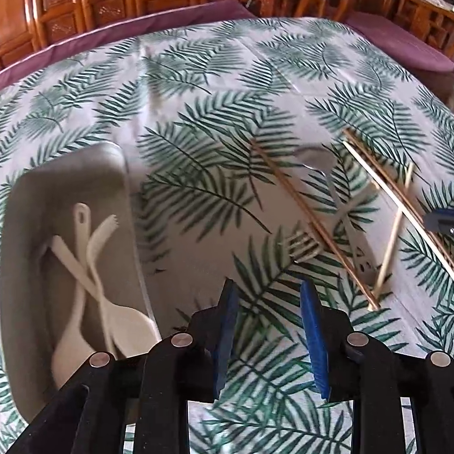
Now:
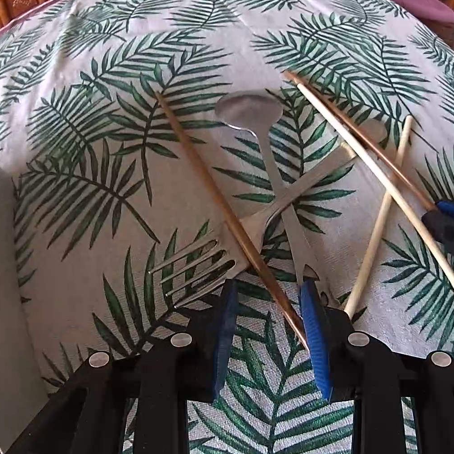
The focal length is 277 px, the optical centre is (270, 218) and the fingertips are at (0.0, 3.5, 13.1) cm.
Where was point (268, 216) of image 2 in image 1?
[335, 220]
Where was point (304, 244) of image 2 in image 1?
[355, 236]
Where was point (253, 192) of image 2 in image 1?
[324, 207]
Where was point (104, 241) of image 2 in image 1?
[230, 231]
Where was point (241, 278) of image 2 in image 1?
[321, 253]
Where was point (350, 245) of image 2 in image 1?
[380, 238]
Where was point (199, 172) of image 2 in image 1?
[291, 193]
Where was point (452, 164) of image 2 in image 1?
[440, 193]
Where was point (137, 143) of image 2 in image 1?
[244, 172]
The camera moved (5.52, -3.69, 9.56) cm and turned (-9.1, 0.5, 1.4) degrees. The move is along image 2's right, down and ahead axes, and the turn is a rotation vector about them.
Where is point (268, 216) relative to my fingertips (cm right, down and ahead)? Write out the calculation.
In image 1: (335, 220)
Lens distortion: small
With the camera's turn undone = (335, 220) rotated by (9.1, -0.5, -1.4) degrees = (333, 174)
Parallax in x = 333 − 268 = 65 px
Pixels from centre = 333 − 270 = 63 px
Depth = (focal length × move right − pixels from centre × move ahead) ÷ parallax = (277 × 5.52 − 63 × 9.56) ÷ 65 = (1529.04 − 602.28) ÷ 65 = 926.76 ÷ 65 = 14.3 cm
Right of the camera = (x − centre x) × depth ÷ focal length = (268 − 270) × 14.3 ÷ 277 = -0.1 cm
Down from the camera = (y − centre y) × depth ÷ focal length = (216 − 218) × 14.3 ÷ 277 = -0.1 cm
Offset = (right, down, depth) − fingertips = (-0.1, -0.1, 14.3) − (0.0, 3.5, 13.1) = (-0.1, -3.6, 1.2) cm
Between the fingers? no
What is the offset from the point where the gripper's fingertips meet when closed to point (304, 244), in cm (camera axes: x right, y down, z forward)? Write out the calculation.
In image 1: (355, 236)
Lens distortion: small
With the camera's turn undone = (355, 236) rotated by (9.1, -0.5, -1.4) degrees = (352, 190)
Parallax in y = 190 − 244 = -54 px
Pixels from centre = 190 − 218 = -28 px
Depth = (focal length × move down − pixels from centre × move ahead) ÷ parallax = (277 × (-3.69) − (-28) × 9.56) ÷ (-54) = (-1022.13 − (-267.68)) ÷ (-54) = -754.45 ÷ (-54) = 14.0 cm
Right of the camera = (x − centre x) × depth ÷ focal length = (304 − 270) × 14.0 ÷ 277 = 1.7 cm
Down from the camera = (y − centre y) × depth ÷ focal length = (244 − 218) × 14.0 ÷ 277 = 1.3 cm
Offset = (right, down, depth) − fingertips = (1.7, 1.3, 14.0) − (0.0, 3.5, 13.1) = (1.7, -2.2, 0.9) cm
Between the fingers? no
